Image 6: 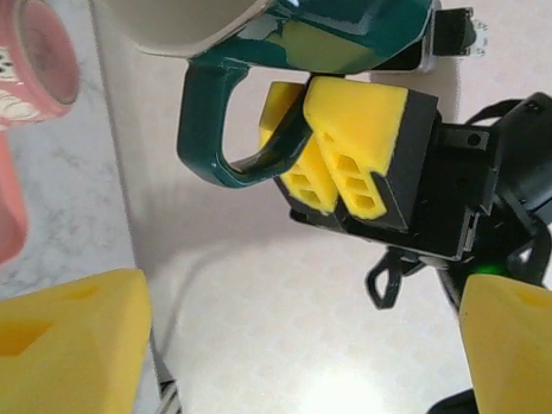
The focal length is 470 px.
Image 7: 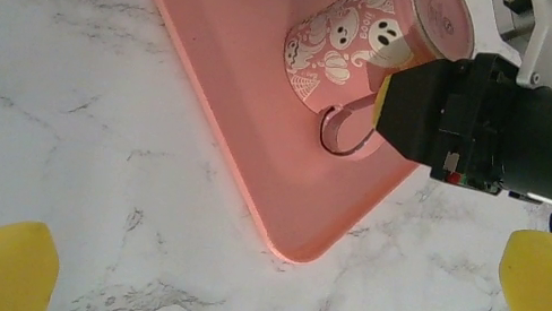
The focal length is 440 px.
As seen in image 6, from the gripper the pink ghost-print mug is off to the left.
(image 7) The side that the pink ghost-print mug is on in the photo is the right.
